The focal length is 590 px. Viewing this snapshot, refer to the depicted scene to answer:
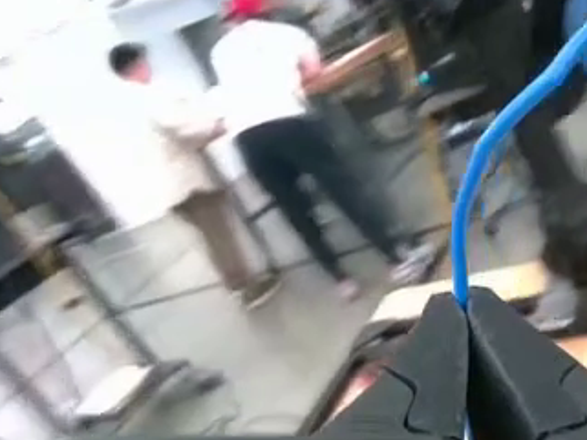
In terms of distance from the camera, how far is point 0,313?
2.884m

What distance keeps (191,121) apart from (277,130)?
19.37 inches

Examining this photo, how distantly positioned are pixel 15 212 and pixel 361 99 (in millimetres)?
1890

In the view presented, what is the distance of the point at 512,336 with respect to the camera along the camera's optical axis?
0.077 m

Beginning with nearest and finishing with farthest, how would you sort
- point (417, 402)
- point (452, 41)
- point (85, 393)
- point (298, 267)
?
point (417, 402) → point (452, 41) → point (85, 393) → point (298, 267)

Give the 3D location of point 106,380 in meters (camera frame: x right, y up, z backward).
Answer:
(-0.924, -0.823, -3.267)

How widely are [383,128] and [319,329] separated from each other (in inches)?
53.90

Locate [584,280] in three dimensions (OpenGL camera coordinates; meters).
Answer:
(0.331, -0.070, -0.628)

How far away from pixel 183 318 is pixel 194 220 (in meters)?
0.962

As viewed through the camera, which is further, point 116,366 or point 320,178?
point 116,366

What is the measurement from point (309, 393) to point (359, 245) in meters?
1.278

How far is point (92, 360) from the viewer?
11.453 ft

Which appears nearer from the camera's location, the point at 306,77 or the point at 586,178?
the point at 586,178

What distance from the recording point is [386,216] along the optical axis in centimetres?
322.3

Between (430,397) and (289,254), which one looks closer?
(430,397)

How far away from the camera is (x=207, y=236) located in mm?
3514

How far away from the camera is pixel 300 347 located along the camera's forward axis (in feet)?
9.303

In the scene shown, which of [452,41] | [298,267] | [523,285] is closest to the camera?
[452,41]

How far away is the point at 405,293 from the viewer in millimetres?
969

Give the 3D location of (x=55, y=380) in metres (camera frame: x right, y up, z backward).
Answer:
(-1.163, -0.809, -3.259)

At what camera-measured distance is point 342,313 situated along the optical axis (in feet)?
9.572

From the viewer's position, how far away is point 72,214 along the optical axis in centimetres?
290.1

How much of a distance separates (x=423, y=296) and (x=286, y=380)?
72.77 inches
